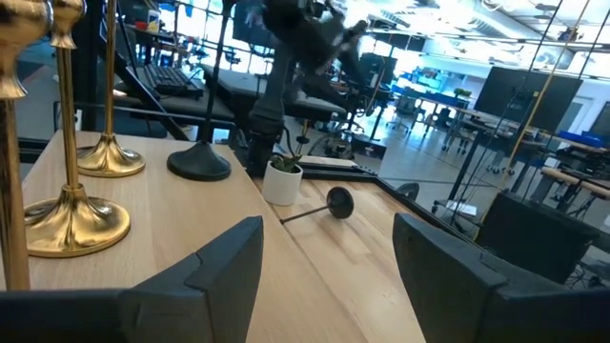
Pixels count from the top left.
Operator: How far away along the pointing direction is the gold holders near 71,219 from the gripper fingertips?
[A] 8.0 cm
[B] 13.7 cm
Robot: [A] 8.0 cm
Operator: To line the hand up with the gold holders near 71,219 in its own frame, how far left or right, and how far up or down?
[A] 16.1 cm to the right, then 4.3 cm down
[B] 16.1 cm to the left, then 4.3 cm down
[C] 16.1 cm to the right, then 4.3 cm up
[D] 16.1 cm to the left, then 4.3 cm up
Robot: [B] 16.1 cm to the left, then 4.3 cm down
